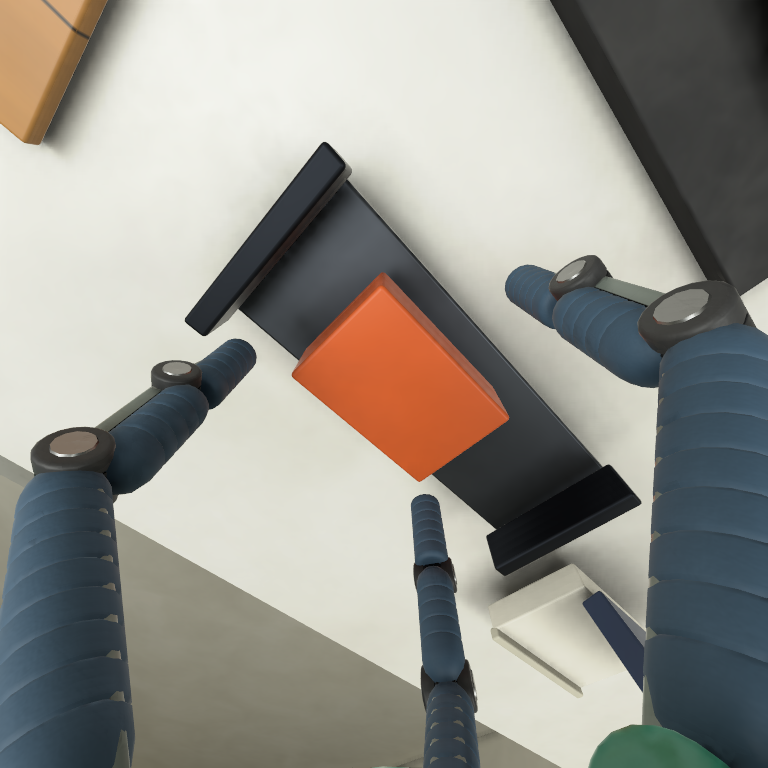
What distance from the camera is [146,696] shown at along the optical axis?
6.778ft

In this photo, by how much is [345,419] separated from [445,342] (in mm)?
62

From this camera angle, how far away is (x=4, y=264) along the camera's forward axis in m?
0.218

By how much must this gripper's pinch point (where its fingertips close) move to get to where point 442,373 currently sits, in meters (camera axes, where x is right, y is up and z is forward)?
(0.022, 0.009, -0.006)

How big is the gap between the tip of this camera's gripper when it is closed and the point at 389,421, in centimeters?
1.6

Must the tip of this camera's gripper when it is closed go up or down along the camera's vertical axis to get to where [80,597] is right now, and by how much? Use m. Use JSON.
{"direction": "down", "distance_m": 0.031}

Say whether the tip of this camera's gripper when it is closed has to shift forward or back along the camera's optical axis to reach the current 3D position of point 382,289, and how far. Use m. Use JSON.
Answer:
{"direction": "back", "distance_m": 0.023}

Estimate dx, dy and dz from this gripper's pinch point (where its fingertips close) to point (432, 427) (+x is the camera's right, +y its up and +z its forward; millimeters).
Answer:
(19, -17, 7)

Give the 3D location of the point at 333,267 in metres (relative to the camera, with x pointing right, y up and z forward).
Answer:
(-0.027, 0.061, 0.186)

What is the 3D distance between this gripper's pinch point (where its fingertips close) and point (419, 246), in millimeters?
96

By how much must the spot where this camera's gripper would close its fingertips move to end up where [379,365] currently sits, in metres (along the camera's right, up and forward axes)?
(-0.007, 0.012, -0.007)

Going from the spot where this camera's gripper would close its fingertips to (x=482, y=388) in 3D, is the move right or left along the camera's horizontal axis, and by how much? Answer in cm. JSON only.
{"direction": "right", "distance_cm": 4.1}

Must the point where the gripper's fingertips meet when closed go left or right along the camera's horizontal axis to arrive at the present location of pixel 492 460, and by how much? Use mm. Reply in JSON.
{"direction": "right", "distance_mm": 69}

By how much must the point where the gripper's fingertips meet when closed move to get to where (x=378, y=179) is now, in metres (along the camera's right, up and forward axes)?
(-0.008, 0.116, 0.026)

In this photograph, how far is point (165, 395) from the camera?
107 mm

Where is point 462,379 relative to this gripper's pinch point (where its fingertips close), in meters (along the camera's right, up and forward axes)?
(0.031, 0.006, -0.005)

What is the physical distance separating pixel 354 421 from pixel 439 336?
0.191 ft

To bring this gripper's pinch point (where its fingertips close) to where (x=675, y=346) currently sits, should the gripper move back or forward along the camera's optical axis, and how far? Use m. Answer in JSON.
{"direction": "back", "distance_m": 0.105}

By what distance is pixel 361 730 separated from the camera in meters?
2.217

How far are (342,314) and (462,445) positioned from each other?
0.290ft
